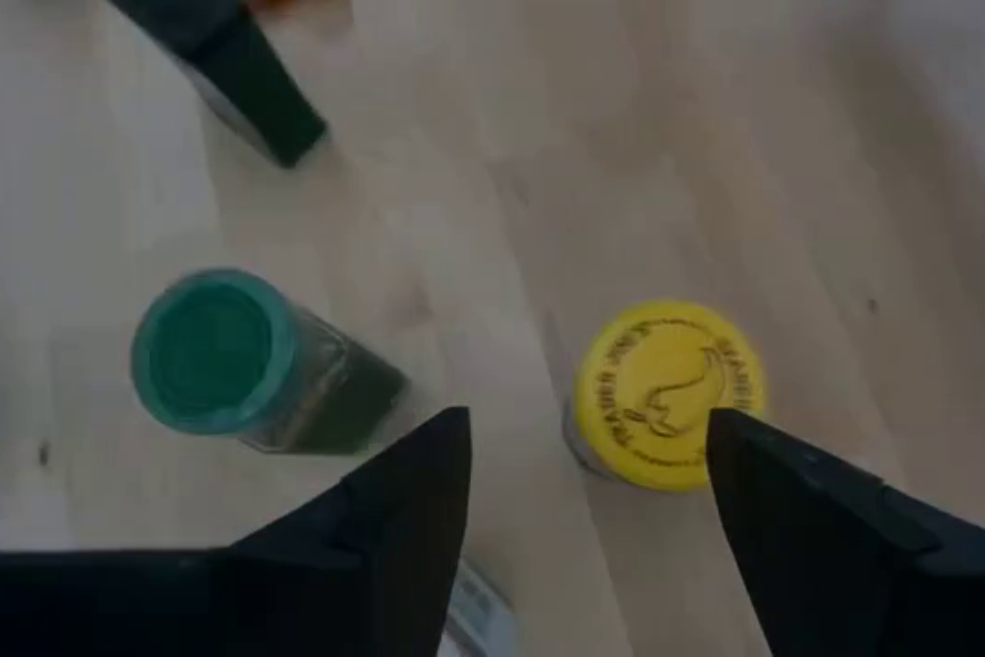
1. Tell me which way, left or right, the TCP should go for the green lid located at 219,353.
That's left.
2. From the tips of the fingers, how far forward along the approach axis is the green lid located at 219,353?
Estimated 4.3 cm.
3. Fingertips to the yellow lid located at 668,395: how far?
That's about 4.2 cm.
